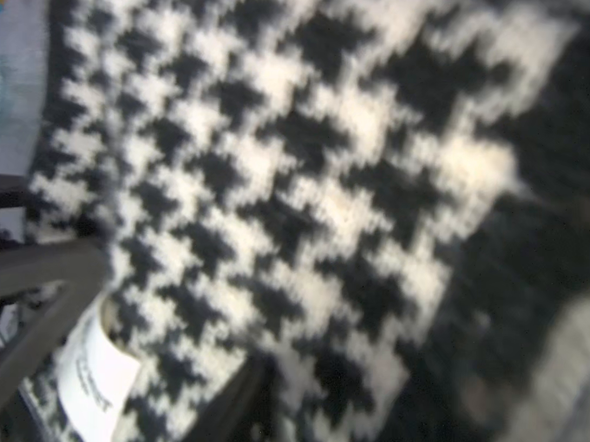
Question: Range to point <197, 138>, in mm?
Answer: ~107 millimetres

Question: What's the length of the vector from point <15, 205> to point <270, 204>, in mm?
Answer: ~139 millimetres

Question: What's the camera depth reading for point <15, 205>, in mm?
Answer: ~178 millimetres

